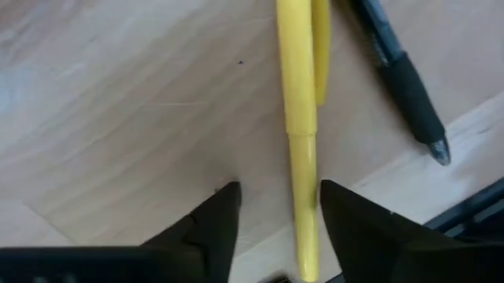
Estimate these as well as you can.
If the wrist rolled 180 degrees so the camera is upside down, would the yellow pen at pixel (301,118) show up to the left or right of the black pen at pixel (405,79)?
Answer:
right
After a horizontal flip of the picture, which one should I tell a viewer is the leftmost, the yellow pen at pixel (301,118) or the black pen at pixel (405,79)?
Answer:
the black pen
